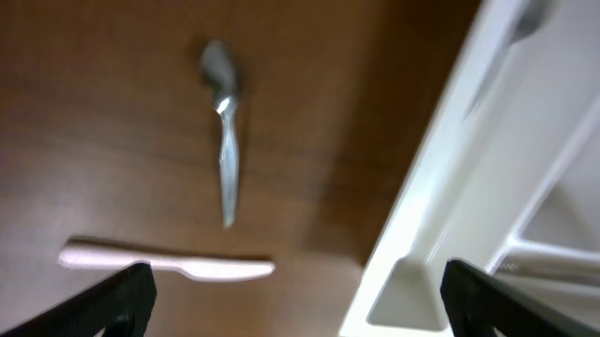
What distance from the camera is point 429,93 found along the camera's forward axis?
0.213 metres

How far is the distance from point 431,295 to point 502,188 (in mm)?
114

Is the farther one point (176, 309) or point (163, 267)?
point (176, 309)

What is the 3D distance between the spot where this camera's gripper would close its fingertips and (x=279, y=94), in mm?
141

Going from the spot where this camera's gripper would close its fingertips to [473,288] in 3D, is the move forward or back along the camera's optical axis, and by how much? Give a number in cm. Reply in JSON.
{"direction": "back", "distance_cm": 1.7}

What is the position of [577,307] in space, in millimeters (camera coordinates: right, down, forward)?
(292, 146, 319)

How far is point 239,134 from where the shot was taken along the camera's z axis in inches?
8.56

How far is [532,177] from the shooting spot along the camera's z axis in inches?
7.82

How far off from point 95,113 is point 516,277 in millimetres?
390

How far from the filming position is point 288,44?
0.194 meters

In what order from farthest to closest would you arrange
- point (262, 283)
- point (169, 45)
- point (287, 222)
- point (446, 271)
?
point (262, 283) > point (287, 222) > point (169, 45) > point (446, 271)

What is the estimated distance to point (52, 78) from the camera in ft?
0.632

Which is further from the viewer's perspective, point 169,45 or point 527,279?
point 527,279

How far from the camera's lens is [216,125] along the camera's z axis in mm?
213

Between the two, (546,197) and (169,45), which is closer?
(169,45)

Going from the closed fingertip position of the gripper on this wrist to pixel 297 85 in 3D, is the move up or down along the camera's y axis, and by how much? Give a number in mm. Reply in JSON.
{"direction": "up", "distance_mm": 90}

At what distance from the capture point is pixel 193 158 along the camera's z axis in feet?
0.731

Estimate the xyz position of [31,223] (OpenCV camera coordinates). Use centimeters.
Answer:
(-21.3, 4.3, 23.7)

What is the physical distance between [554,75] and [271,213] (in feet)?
0.710

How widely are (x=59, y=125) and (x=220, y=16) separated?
0.440ft

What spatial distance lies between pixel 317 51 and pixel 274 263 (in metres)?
0.180

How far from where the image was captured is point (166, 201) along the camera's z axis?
0.237 metres

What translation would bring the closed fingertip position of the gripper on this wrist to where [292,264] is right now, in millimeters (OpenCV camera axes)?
(-7, 52, 178)

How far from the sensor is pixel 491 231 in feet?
0.724

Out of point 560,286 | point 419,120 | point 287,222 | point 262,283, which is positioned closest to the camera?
point 419,120

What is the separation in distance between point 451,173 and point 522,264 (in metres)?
0.135

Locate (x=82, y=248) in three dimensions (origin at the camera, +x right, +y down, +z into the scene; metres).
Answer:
(-0.181, 0.066, 0.250)
